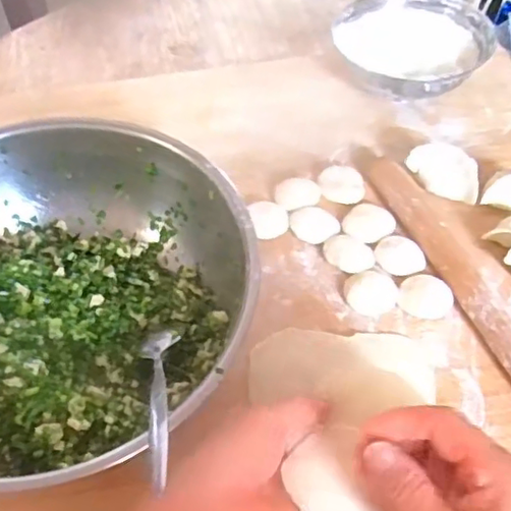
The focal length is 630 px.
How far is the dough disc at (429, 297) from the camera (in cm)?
47.5
